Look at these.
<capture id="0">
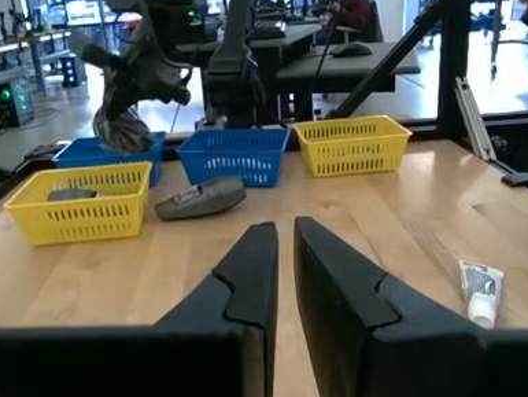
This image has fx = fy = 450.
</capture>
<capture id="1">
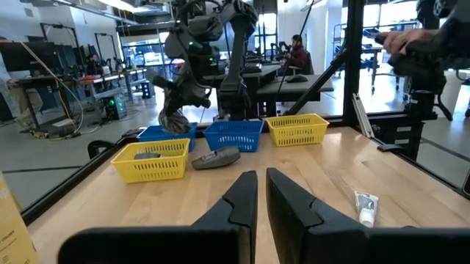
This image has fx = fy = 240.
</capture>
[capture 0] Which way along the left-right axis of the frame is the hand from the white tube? left
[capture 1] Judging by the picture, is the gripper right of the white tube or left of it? left
